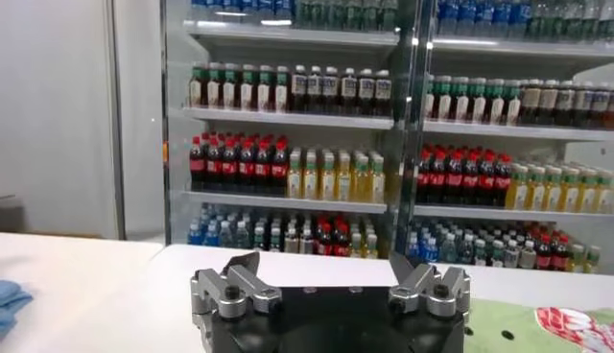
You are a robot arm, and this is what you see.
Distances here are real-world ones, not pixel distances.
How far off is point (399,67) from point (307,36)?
39cm
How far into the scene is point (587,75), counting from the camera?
154cm
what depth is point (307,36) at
127cm
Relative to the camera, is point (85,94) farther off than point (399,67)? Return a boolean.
true
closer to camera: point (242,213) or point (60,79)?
point (242,213)
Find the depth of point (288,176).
137cm
